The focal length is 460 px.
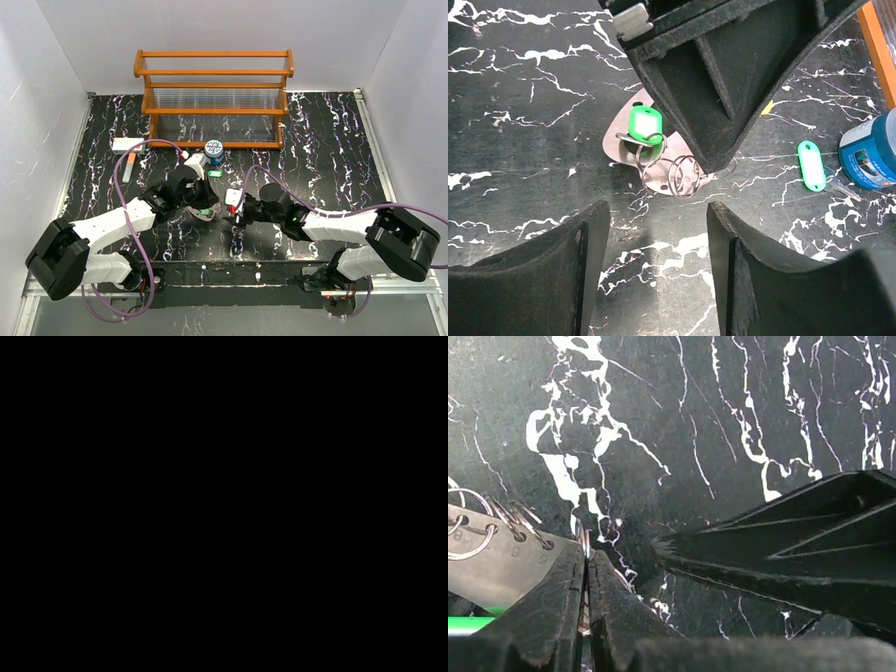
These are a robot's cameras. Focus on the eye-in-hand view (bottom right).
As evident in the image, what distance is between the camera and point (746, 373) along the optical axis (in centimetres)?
30.3

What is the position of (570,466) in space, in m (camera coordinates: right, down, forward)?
(-0.051, -0.019, 0.226)

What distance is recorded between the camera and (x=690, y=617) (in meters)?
0.29

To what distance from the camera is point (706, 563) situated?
15.1cm

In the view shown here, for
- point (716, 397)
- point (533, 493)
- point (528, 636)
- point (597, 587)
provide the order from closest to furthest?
1. point (528, 636)
2. point (597, 587)
3. point (533, 493)
4. point (716, 397)

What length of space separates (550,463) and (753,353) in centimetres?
16.1

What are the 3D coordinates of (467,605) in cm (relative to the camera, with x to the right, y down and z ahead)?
(-9.0, 4.5, 19.1)

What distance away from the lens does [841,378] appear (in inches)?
14.65

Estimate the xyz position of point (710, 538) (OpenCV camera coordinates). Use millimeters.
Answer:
(12, 12, 164)

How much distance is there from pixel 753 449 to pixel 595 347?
0.13 metres

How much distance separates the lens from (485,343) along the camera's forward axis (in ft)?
0.63

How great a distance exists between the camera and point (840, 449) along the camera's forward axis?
0.38 metres

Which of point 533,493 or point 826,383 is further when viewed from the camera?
point 826,383

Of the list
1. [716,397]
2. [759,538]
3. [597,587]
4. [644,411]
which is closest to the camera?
[597,587]

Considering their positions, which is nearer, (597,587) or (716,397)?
(597,587)

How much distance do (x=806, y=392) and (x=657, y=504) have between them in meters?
0.15

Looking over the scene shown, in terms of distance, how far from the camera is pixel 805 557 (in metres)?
0.15

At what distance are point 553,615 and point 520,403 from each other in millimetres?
146

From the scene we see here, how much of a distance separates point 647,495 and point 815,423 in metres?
0.16

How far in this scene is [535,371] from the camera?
0.21 meters

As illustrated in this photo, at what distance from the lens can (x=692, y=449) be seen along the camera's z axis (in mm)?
278

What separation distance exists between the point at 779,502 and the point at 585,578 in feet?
0.26

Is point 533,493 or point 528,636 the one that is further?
point 533,493
